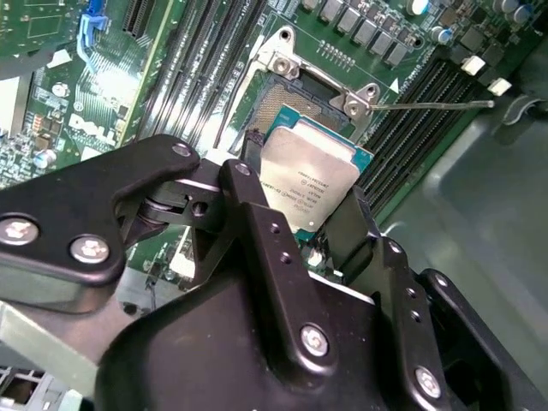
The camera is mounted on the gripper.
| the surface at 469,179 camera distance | 0.190 m. |
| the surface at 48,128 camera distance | 0.192 m. |
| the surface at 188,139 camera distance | 0.197 m. |
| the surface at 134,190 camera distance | 0.080 m. |
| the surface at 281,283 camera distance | 0.069 m. |
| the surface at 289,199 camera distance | 0.147 m. |
